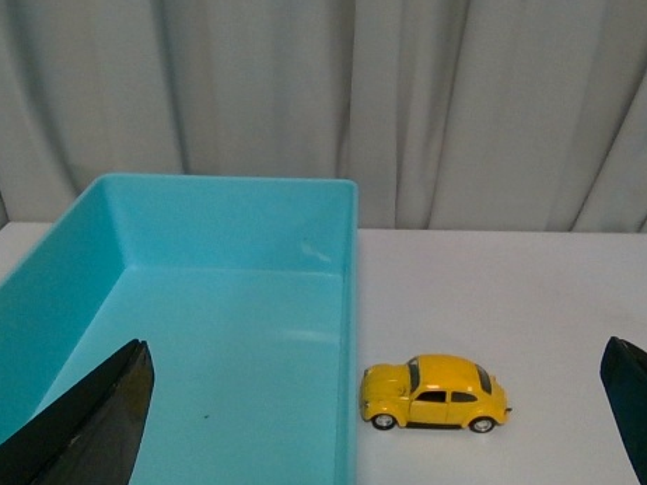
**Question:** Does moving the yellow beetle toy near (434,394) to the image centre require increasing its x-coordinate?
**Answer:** no

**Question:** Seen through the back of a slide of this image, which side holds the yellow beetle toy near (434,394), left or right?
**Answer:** left

